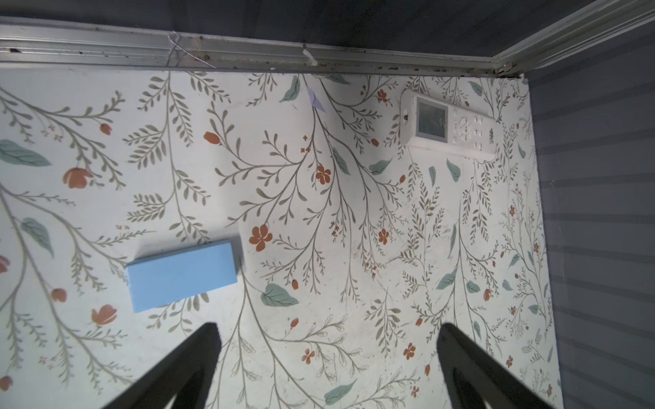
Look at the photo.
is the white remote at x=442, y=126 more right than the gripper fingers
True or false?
True
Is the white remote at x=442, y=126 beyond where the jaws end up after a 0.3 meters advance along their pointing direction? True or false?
False
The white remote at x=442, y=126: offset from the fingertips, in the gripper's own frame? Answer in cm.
It's 12.9 centimeters right, 4.4 centimeters up and 20.5 centimeters forward in the gripper's frame.
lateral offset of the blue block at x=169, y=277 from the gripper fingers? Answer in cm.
That's 10.1 centimeters left.
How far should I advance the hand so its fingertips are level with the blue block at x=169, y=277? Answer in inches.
1.9 inches in the pointing direction.
